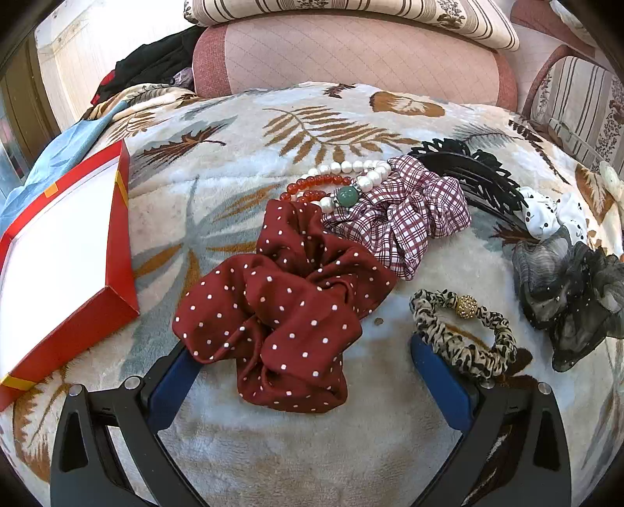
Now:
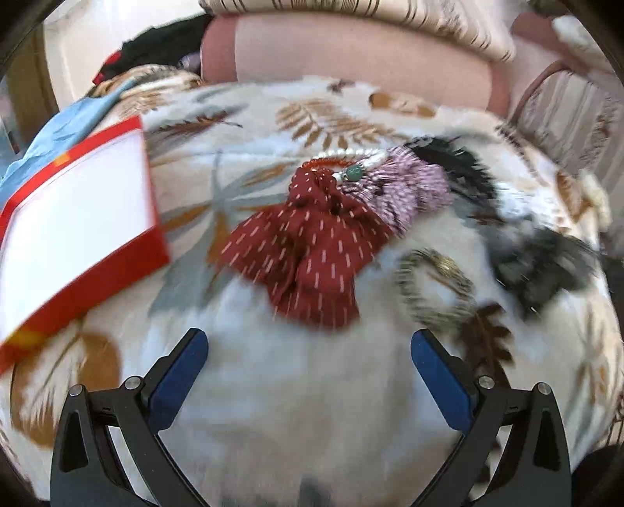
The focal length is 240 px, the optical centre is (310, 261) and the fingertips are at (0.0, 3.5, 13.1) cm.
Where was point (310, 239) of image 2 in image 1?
[276, 306]
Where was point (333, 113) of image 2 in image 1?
[329, 120]
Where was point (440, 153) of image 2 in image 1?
[454, 157]
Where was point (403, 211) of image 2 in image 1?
[410, 244]
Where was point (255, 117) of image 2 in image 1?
[242, 132]
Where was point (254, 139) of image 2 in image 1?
[237, 158]
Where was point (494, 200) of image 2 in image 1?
[519, 213]
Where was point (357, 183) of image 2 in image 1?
[351, 209]
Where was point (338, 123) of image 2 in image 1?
[334, 130]
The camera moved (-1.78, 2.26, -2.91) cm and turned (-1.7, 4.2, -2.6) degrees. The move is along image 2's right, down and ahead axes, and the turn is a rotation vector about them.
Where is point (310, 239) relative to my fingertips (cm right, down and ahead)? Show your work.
Same point in image 1: (276, 306)
Lens distortion: small
Without the rotation = (276, 306) rotated by (1.7, -4.2, 2.6) degrees = (256, 297)
Parallax in y = 297 - 239 = 58 px
Pixels from centre = 297 - 261 = 36 px
Depth = (focal length * move down - pixels from centre * move ahead) / parallax = (240 * 2.26 - 36 * (-2.91)) / 58 = (542.4 - (-104.76)) / 58 = 647.16 / 58 = 11.2 cm
Right of the camera = (x - centre x) * depth / focal length = (310 - 310) * 11.2 / 240 = 0.0 cm
Down from the camera = (y - centre y) * depth / focal length = (239 - 261) * 11.2 / 240 = -1.0 cm
Offset = (right, down, depth) - fingertips = (0.0, -1.0, 11.2) - (0.0, 3.5, 13.1) = (0.0, -4.5, -1.9) cm
Between the fingers? no
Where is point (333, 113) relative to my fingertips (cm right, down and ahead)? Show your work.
Same point in image 1: (329, 120)
Lens distortion: noticeable, but triangulation still works here
Without the rotation = (329, 120) rotated by (1.7, -4.2, 2.6) degrees = (318, 111)
Parallax in x = 318 - 333 = -15 px
Pixels from centre = 318 - 310 = 8 px
Depth = (focal length * move right - pixels from centre * move ahead) / parallax = (240 * (-1.78) - 8 * (-2.91)) / (-15) = (-427.2 - (-23.28)) / (-15) = -403.92 / (-15) = 26.9 cm
Right of the camera: about 2.9 cm
Down from the camera: about -19.2 cm
Offset = (right, down, depth) - fingertips = (2.9, -19.2, 26.9) - (0.0, 3.5, 13.1) = (2.9, -22.7, 13.8) cm
Between the fingers? no
